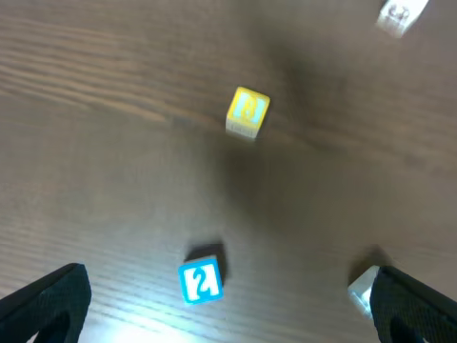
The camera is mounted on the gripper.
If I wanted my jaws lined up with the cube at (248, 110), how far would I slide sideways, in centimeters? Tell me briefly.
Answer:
For the cube at (248, 110): 1.8 centimetres to the right.
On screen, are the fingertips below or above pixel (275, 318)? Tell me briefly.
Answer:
The fingertips appear above pixel (275, 318) in the camera image.
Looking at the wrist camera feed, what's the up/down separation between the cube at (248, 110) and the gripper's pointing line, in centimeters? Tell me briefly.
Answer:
Approximately 0.4 centimetres up.
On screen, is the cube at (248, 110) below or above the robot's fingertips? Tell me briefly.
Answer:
In the 2D image, the cube at (248, 110) is above the robot's fingertips.
